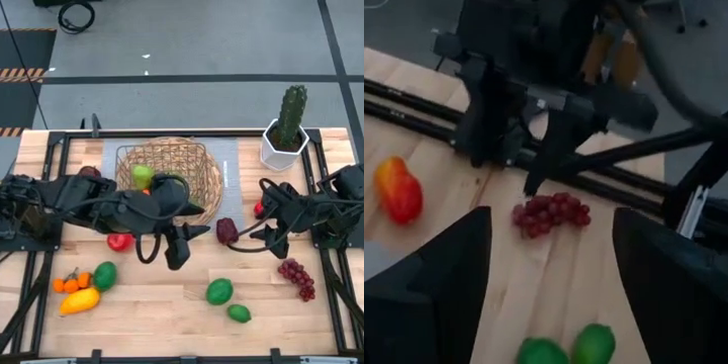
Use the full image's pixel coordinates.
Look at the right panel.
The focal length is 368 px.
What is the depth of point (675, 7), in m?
3.70
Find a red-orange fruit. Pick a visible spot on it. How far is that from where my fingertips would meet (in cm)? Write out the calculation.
Where the fingertips would meet: pixel (558, 228), depth ~ 11.0 cm
Red-orange fruit: pixel (399, 187), depth ~ 54.4 cm
Forward = object depth - fingertip depth = 54.4 - 11.0 = 43.4 cm
Right of the fingertips ~ -19.6 cm
Down from the fingertips ~ 1.7 cm
Distance = sqrt(forward**2 + right**2 + down**2) = sqrt(43.4**2 + (-19.6)**2 + 1.7**2) = 47.7 cm
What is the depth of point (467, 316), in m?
0.08
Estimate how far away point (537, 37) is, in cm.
24.4
